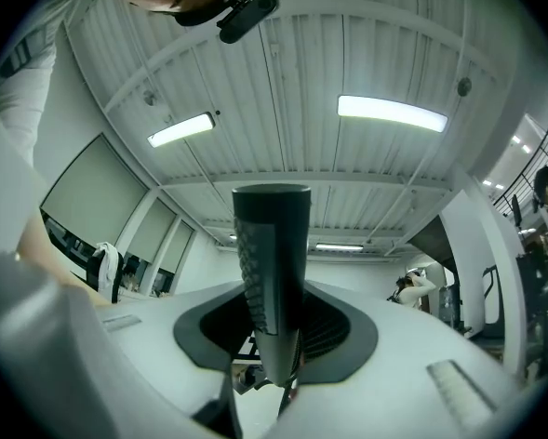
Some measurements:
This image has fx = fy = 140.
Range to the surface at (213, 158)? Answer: 205.2 centimetres
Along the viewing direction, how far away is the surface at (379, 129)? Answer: 121.9 centimetres
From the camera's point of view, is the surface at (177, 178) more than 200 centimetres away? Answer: yes
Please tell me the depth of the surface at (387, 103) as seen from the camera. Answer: 74.9 centimetres
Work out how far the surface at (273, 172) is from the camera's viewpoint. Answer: 208.0 centimetres
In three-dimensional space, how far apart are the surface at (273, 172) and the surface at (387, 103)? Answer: 165.9 centimetres
